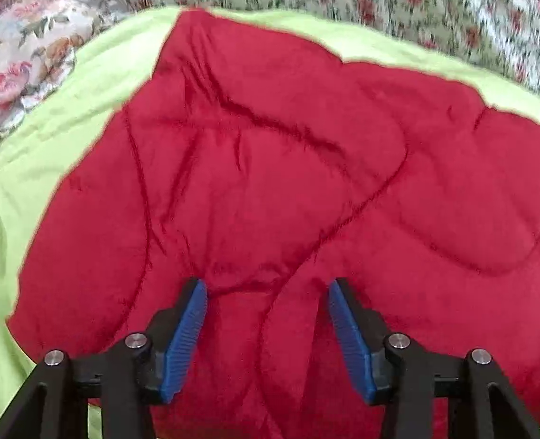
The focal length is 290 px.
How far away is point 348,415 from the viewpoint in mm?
95

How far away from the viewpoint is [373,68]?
8.46 inches

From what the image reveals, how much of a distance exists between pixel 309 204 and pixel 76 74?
422 millimetres

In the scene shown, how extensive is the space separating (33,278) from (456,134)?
282mm

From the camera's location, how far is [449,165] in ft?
0.517

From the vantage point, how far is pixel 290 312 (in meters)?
0.115

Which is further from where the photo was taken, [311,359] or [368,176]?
[368,176]

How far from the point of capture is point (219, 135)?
158 mm

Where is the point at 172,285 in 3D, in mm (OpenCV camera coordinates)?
(-41, 28, 115)

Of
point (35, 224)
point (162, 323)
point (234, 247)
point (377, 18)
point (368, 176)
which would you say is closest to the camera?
point (162, 323)

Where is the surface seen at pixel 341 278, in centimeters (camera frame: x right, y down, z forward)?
(2.8, 2.3, 11.2)

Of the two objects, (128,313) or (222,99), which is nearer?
(128,313)

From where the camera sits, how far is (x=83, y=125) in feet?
0.948

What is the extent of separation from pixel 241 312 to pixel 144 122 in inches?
4.52

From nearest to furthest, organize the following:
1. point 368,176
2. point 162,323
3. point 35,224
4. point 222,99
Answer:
point 162,323, point 368,176, point 222,99, point 35,224

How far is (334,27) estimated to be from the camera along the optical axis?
0.388 metres

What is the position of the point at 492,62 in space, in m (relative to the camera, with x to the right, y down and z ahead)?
(0.437, -0.299, 0.385)

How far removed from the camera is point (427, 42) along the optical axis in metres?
0.402

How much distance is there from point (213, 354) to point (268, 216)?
66 millimetres

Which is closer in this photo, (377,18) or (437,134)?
(437,134)

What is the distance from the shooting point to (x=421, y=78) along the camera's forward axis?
0.205m

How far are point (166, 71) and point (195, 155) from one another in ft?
0.249

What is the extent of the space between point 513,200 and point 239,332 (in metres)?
0.187
